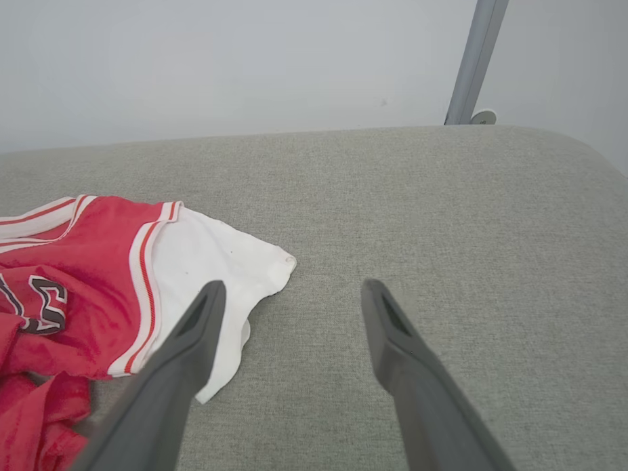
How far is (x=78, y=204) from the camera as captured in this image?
0.281 metres

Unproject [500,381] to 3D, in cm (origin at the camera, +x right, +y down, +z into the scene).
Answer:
(11.1, 8.7, 20.0)

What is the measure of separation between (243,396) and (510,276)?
204mm

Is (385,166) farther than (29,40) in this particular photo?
No

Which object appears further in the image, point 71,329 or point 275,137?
point 275,137

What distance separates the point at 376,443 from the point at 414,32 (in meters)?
0.505

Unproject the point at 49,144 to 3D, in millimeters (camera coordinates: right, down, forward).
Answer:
(-474, -165, 570)

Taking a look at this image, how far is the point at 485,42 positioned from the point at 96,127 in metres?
0.649

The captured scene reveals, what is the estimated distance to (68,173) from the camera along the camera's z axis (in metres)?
0.357

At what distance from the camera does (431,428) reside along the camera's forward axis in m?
0.064

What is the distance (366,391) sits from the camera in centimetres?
19.5

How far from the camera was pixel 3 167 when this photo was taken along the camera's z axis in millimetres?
381

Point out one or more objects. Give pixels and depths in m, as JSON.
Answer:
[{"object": "pale wall", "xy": [123, 57], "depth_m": 0.481}]

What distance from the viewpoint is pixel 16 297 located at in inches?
8.62

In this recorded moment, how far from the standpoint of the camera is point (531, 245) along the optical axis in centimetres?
27.2

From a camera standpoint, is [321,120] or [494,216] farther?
[321,120]

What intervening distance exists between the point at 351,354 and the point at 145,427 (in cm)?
16.7

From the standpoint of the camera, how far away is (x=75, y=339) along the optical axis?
21.1 centimetres
